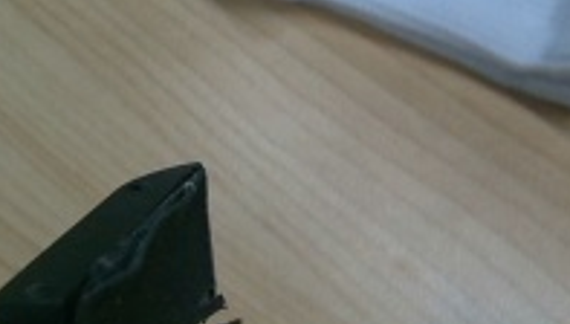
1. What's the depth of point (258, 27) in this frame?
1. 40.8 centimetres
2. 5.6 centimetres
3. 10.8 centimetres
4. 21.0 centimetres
4.
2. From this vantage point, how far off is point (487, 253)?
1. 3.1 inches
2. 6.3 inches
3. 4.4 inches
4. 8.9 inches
2.
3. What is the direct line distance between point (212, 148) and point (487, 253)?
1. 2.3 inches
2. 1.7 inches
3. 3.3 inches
3.
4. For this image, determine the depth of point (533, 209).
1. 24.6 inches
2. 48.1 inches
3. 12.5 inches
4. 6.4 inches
4.
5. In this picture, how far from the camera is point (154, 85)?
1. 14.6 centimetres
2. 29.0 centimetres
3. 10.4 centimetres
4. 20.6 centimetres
4.
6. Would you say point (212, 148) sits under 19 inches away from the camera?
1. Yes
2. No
1.
